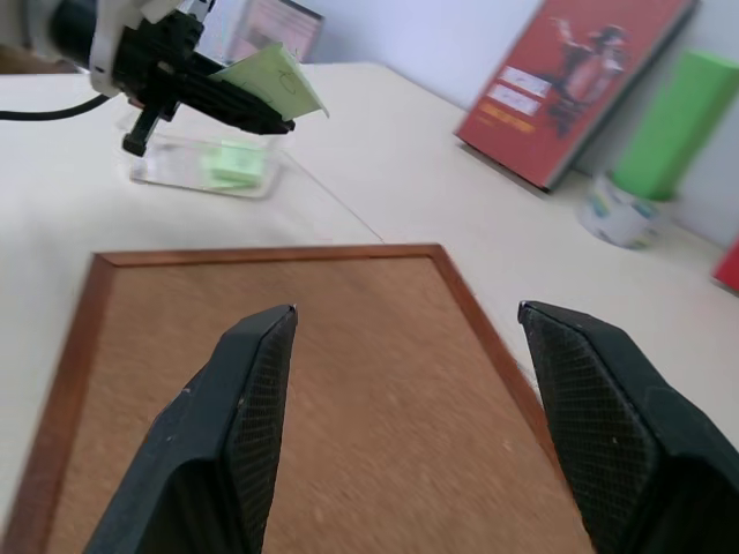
nearer the camera, the green note @ x=271, y=80 or the surface at x=710, y=99	green note @ x=271, y=80
the surface at x=298, y=268/the surface at x=350, y=439 farther from lens	surface at x=298, y=268
the surface at x=471, y=470 depth estimate (centimetres)	25.0
the surface at x=35, y=513 distance from viewpoint (centimetres)	19.5
Euclidean distance the surface at x=35, y=513 to the green note @ x=271, y=80 (centimetres)	24.5
more distant: the surface at x=579, y=441 or the surface at x=485, y=328	surface at x=485, y=328
